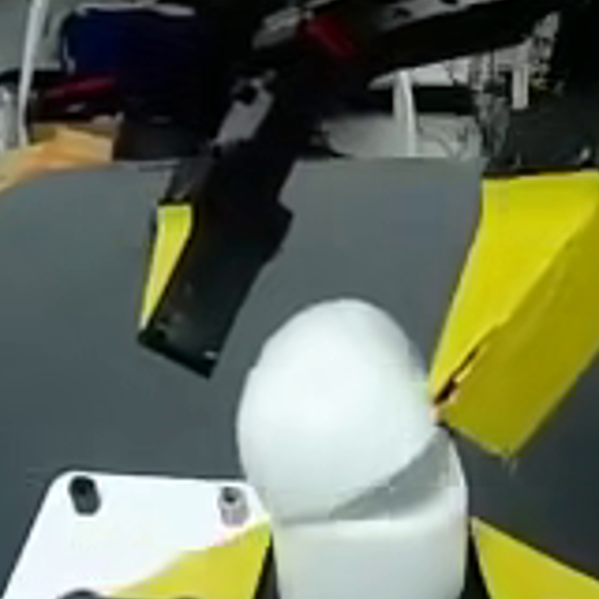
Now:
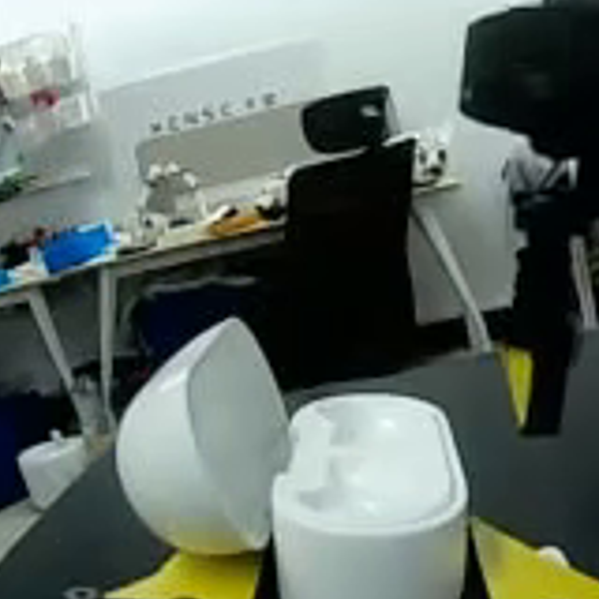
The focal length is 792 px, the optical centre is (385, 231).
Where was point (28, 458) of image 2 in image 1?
out of view
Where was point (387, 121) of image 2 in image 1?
out of view
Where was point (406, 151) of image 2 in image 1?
out of view
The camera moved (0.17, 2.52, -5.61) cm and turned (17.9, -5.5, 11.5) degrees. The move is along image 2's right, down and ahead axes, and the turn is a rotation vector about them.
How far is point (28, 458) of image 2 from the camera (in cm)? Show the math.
In image 1: out of view, so can't triangulate
Depth ≈ 242.2 cm
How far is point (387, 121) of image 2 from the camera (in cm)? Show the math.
In image 1: out of view, so can't triangulate
Depth ≈ 217.0 cm
